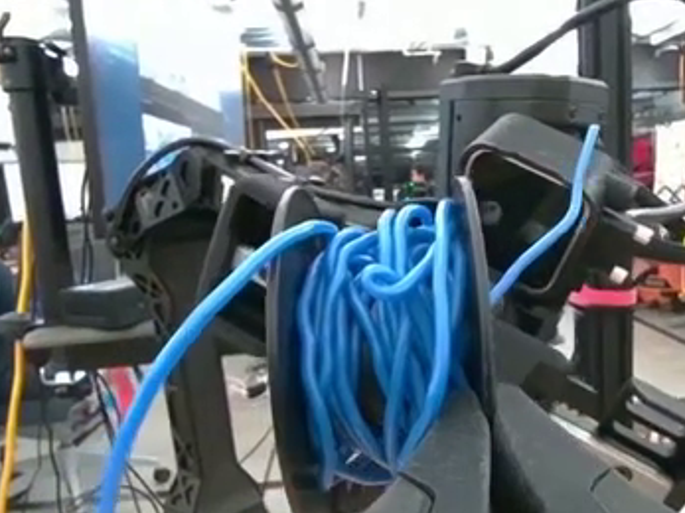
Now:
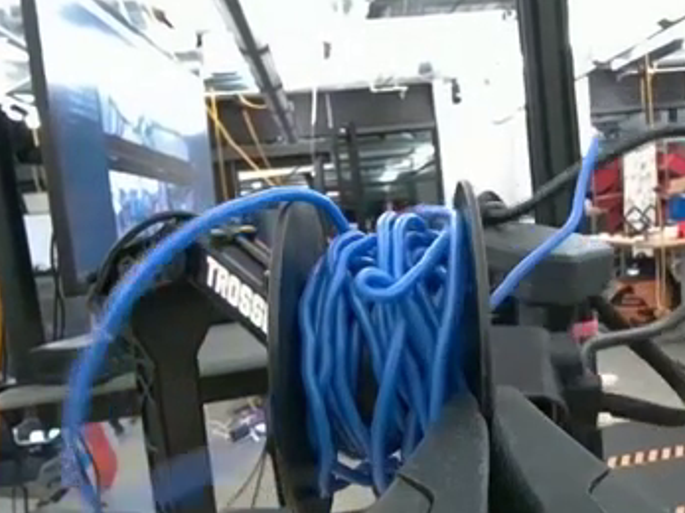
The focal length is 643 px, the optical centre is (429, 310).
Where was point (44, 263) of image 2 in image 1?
[75, 211]
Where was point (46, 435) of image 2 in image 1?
[71, 376]
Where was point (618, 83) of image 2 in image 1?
[656, 59]
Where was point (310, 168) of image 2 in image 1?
[339, 130]
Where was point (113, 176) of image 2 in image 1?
[146, 121]
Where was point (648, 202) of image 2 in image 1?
[680, 182]
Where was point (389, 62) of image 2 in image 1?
[424, 25]
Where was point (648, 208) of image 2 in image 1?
[679, 188]
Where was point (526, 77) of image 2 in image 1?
[580, 32]
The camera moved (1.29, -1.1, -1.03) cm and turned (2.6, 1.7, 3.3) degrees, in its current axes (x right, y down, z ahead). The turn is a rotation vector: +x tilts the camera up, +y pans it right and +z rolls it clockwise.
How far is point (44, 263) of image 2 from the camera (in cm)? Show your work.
Match in image 1: (75, 211)
Lens distortion: small
Corrected for the turn = (75, 211) rotated by (-2.6, -1.7, -3.3) degrees = (47, 261)
Parallax in x = 47 - 44 = 3 px, too small to triangulate
Depth: about 93.1 cm
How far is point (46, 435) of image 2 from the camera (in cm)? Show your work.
Match in image 1: (71, 376)
Lens distortion: small
Corrected for the turn = (71, 376) rotated by (-2.6, -1.7, -3.3) degrees = (49, 429)
Parallax in y = 429 - 435 = -6 px, too small to triangulate
Depth: about 91.5 cm
